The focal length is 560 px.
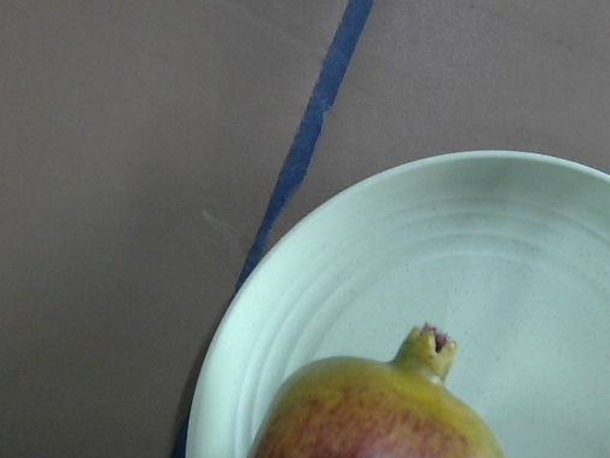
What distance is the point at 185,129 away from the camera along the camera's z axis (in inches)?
9.57

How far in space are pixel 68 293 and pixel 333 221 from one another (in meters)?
0.117

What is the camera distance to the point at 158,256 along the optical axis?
0.792ft

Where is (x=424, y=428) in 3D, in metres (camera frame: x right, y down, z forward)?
(0.029, 0.048, 0.135)

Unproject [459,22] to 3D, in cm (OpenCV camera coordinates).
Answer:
(7.0, -9.4, 24.9)

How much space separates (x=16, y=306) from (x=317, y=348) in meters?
0.127

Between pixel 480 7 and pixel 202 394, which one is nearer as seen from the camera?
pixel 202 394

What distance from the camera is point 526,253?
23.7 centimetres

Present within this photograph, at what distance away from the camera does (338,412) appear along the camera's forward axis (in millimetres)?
138

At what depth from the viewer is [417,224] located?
232mm

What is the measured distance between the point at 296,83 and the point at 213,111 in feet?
0.128

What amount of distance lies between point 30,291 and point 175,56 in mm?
118

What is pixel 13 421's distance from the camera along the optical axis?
9.32 inches

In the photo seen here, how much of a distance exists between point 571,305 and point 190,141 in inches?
7.04

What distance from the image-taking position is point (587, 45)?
0.822 feet

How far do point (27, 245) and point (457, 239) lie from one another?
18.2 centimetres

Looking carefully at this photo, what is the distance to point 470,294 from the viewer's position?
23.7 centimetres

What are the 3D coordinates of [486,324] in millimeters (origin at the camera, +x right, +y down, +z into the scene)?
(77, 41, 236)

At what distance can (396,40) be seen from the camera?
248 millimetres
